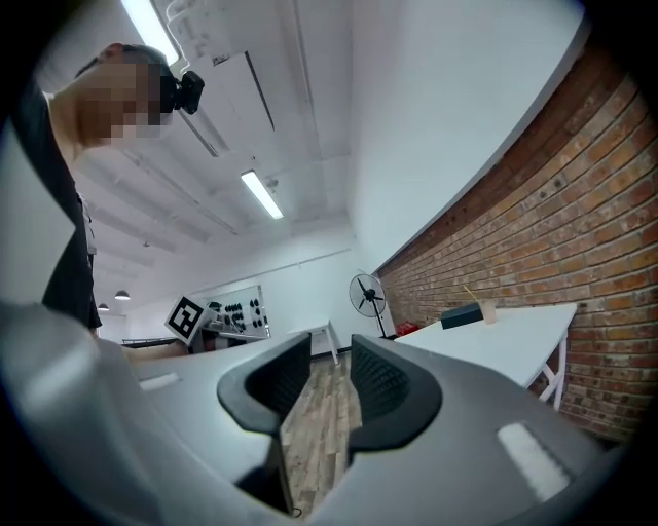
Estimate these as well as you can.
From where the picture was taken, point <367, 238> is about 269 centimetres away.
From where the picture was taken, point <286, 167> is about 223 centimetres away.
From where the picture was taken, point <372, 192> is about 179 centimetres away.
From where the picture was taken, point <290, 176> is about 238 centimetres away.
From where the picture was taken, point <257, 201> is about 295 centimetres away.
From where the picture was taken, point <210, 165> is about 182 centimetres away.
